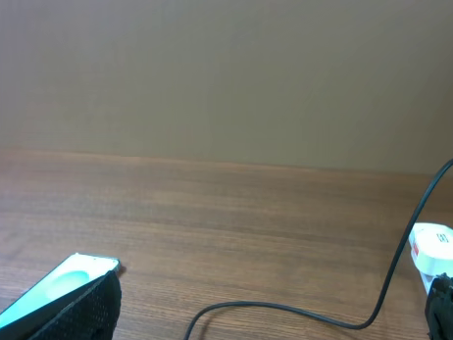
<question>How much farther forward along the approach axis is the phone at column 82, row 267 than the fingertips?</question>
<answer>That'd be 0.211 m.</answer>
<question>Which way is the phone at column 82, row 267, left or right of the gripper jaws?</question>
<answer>That's left.</answer>
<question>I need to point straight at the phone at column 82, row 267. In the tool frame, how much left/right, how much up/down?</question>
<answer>Go 0.220 m left and 0.175 m down.</answer>
